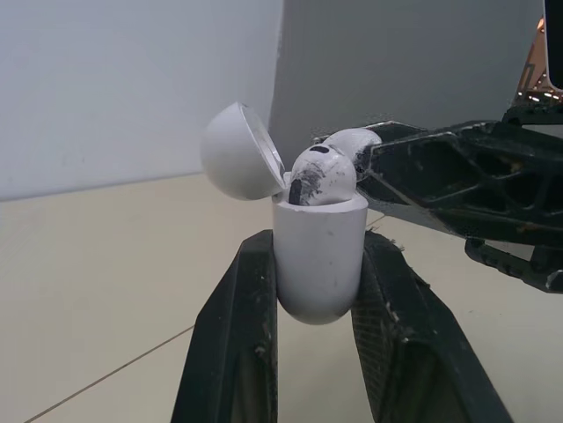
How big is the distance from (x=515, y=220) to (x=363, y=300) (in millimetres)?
38

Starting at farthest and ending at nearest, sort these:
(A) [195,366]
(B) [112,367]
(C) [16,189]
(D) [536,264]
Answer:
(C) [16,189]
(B) [112,367]
(D) [536,264]
(A) [195,366]

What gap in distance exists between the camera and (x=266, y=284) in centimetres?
6.7

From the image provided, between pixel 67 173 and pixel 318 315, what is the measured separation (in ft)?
1.944

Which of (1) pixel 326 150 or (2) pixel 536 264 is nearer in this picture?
(1) pixel 326 150

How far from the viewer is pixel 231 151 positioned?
0.071m

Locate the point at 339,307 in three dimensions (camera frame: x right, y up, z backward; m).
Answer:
(0.012, -0.021, -0.074)

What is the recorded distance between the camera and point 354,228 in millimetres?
71

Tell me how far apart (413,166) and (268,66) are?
82.8cm

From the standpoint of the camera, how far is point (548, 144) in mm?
76

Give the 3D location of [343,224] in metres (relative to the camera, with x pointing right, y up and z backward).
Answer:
(0.012, -0.003, -0.070)

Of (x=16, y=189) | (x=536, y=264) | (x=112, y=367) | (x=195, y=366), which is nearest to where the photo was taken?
(x=195, y=366)

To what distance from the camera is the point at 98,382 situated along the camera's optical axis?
232mm

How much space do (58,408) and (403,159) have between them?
0.248m

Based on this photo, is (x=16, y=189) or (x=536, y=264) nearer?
(x=536, y=264)

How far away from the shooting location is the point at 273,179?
0.073 meters

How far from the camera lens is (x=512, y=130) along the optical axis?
0.256ft

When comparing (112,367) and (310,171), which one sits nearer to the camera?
(310,171)

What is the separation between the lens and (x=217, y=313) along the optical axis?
0.063m

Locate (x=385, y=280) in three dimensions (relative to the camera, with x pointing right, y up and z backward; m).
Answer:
(0.020, -0.013, -0.067)

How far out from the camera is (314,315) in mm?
76

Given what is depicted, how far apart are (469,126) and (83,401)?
0.256 meters

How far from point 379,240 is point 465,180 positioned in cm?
2.3
